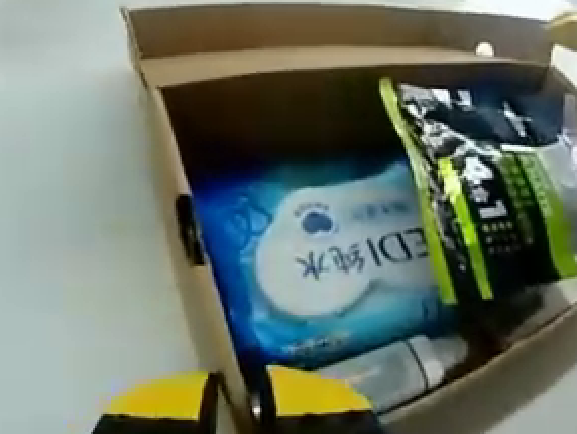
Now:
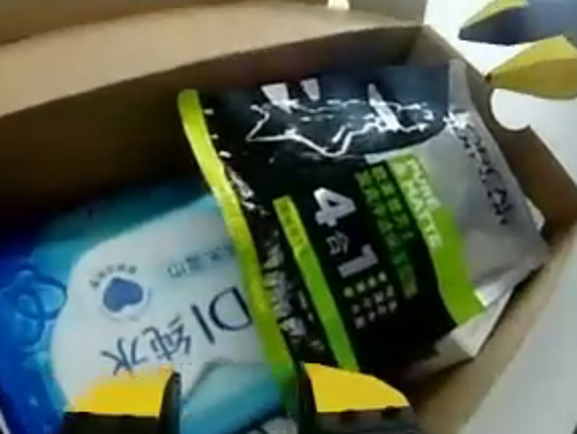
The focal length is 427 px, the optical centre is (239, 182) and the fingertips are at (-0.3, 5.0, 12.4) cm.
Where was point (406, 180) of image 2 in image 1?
[529, 167]
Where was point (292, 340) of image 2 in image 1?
[447, 252]
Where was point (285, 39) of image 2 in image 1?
[449, 60]
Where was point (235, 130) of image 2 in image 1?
[413, 111]
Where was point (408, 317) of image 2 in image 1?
[524, 261]
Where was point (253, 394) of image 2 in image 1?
[404, 310]
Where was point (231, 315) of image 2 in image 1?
[394, 251]
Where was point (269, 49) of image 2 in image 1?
[438, 64]
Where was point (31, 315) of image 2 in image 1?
[241, 231]
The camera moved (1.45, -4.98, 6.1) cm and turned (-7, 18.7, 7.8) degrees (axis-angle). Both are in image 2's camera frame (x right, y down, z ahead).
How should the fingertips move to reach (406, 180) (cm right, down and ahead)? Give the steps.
Same point in image 1: (529, 167)
Lens distortion: too large to triangulate
Estimated depth ≈ 16.7 cm
Right of the camera ≈ 6.9 cm
Down from the camera ≈ -0.1 cm
Offset = (right, down, depth) − fingertips = (6.9, -0.1, 16.7) − (-0.3, 5.0, 12.4) = (7.2, -5.1, 4.3) cm
Between the fingers? no
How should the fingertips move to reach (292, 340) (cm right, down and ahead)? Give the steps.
Same point in image 1: (447, 252)
Lens distortion: large, but it mostly cancels out here
Corrected for the turn = (447, 252) rotated by (7, -18.7, -7.8) degrees = (296, 178)
Disparity in y = 178 − 340 = -162 px
Pixels from centre = 178 − 182 = -4 px
Depth = (focal length × move down − pixels from centre × move ahead) ÷ disparity = (427 × (-4.98) − (-4) × 6.1) ÷ (-162) = (-2126.46 − (-24.4)) ÷ (-162) = -2102.06 ÷ (-162) = 13.0 cm
Right of the camera ≈ 1.7 cm
Down from the camera ≈ 5.1 cm
Offset = (right, down, depth) − fingertips = (1.7, 5.1, 13.0) − (-0.3, 5.0, 12.4) = (2.0, 0.1, 0.6) cm
Between the fingers? maybe
